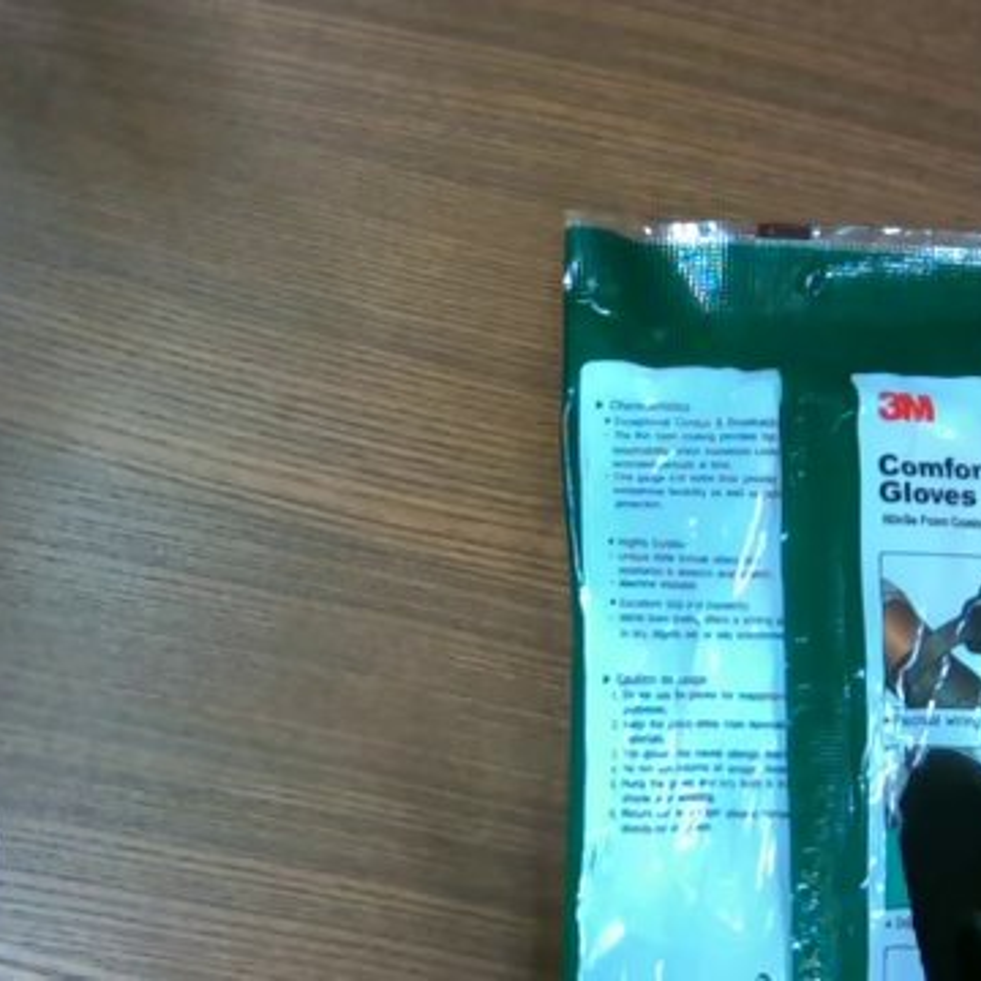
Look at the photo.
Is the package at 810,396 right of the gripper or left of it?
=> right
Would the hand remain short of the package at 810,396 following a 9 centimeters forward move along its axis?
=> yes
